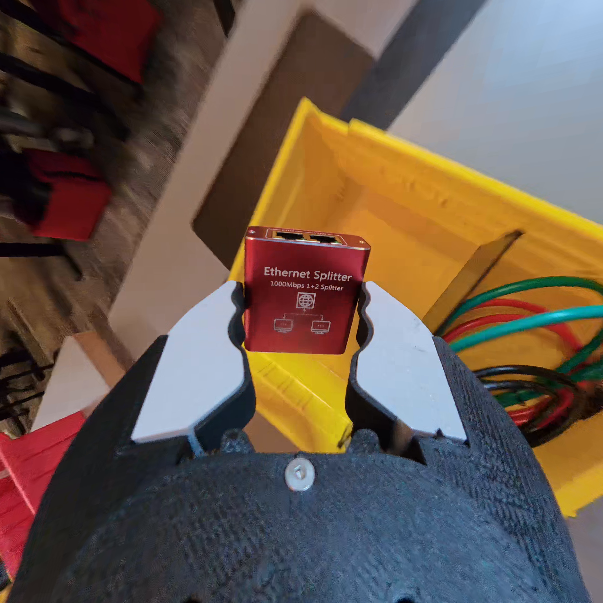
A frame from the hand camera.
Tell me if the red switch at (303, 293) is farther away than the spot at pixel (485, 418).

yep

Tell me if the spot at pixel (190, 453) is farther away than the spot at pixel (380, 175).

nope

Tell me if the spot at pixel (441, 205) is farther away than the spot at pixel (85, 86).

nope

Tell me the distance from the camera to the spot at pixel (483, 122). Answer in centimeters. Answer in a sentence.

The spot at pixel (483, 122) has a depth from the camera of 19.7 cm.

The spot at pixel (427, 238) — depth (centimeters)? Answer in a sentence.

The spot at pixel (427, 238) appears at a camera distance of 22.5 cm.

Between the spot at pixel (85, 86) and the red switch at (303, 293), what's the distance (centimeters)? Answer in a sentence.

From the spot at pixel (85, 86) to the red switch at (303, 293) it is 210.8 cm.

